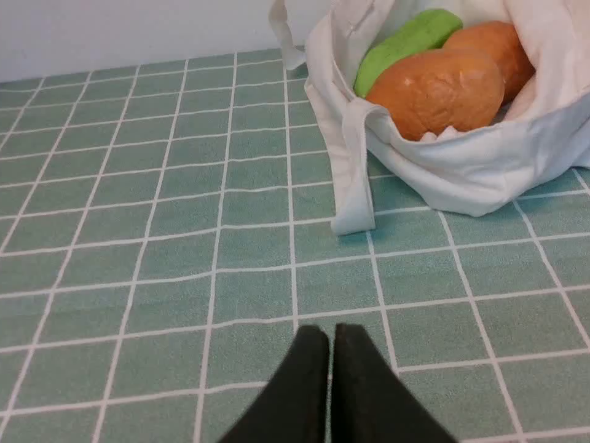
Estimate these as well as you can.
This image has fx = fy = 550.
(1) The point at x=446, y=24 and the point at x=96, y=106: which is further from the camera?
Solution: the point at x=96, y=106
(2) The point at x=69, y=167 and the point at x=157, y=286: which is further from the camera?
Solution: the point at x=69, y=167
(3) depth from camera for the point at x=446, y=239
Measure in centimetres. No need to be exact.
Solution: 33cm
